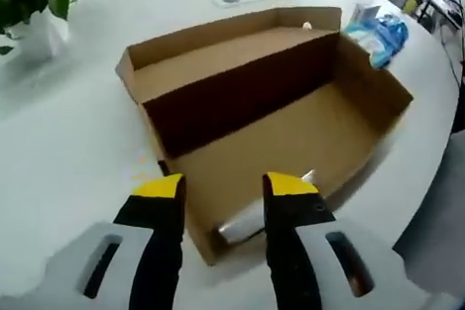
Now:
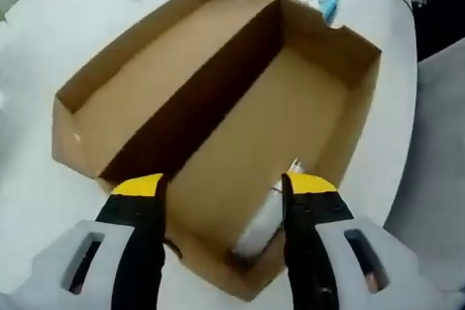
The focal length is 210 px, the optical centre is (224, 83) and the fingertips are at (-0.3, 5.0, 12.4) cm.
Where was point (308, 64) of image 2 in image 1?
[346, 102]
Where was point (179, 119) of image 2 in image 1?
[223, 98]
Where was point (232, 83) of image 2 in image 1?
[276, 92]
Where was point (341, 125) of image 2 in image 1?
[359, 156]
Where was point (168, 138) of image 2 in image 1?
[206, 110]
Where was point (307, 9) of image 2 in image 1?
[358, 48]
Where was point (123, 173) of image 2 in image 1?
[160, 118]
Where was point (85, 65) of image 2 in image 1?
[167, 34]
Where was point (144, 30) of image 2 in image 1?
[220, 27]
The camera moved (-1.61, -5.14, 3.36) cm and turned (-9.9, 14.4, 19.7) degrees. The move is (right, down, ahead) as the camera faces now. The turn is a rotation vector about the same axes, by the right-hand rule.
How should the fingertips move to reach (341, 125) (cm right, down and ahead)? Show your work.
Same point in image 1: (359, 156)
Lens distortion: significant, but it mostly cancels in the depth
Without the rotation = (359, 156) rotated by (9.9, -14.4, -19.7) degrees = (300, 78)
Disparity in y = 78 - 125 = -47 px
Pixels from centre = 78 - 83 = -5 px
Depth = (focal length * move down - pixels from centre * move ahead) / disparity = (210 * (-5.14) - (-5) * 3.36) / (-47) = (-1079.4 - (-16.8)) / (-47) = -1062.6 / (-47) = 22.6 cm
Right of the camera ~ 14.4 cm
Down from the camera ~ 5.2 cm
Offset = (right, down, depth) - fingertips = (14.4, 5.2, 22.6) - (-0.3, 5.0, 12.4) = (14.7, 0.2, 10.2) cm
Between the fingers? no
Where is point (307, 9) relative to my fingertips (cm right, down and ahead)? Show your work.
Same point in image 1: (358, 48)
Lens distortion: too large to triangulate
Estimated depth ~ 23.8 cm
Right of the camera ~ 10.5 cm
Down from the camera ~ -9.3 cm
Offset = (right, down, depth) - fingertips = (10.5, -9.3, 23.8) - (-0.3, 5.0, 12.4) = (10.8, -14.3, 11.4) cm
Between the fingers? no
